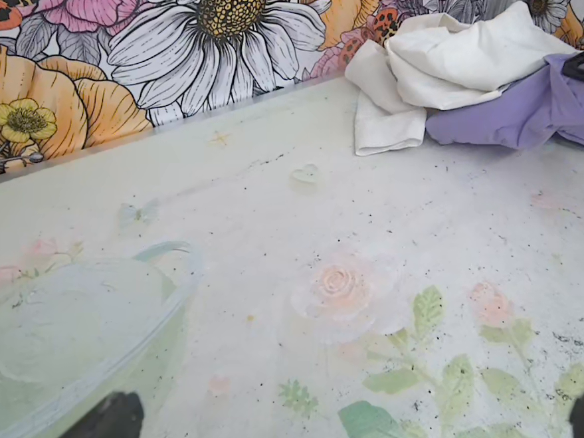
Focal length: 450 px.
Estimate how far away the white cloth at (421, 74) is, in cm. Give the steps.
Real span ≈ 26.7 cm
Opposite edges: (355, 115), (527, 10)
Span in the image = sqrt((527 - 355)^2 + (115 - 10)^2) = 202 px
Depth = focal length * real span / span in the image = 450 * 26.7 / 202 = 59.5 cm
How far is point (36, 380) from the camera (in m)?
0.36
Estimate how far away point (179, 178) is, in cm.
54.5
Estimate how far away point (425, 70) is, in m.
0.57
